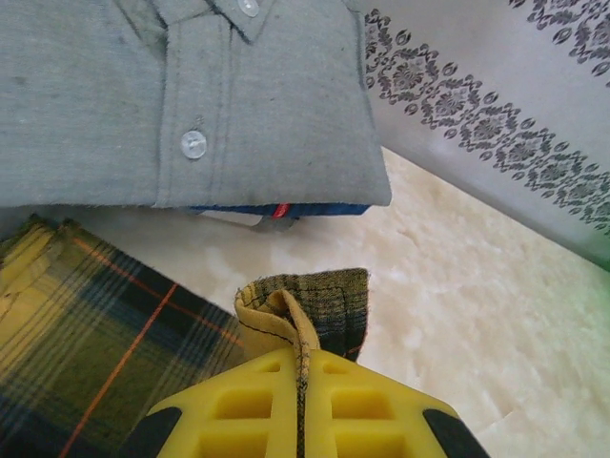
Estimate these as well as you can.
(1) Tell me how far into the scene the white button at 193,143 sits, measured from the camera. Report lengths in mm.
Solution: 161 millimeters
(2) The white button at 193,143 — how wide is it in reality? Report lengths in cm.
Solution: 1.1 centimeters
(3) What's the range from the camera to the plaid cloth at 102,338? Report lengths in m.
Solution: 0.194 meters
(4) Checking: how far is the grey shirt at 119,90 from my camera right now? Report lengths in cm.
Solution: 14.7 centimeters
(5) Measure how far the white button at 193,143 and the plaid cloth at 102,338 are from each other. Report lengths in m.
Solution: 0.114 meters
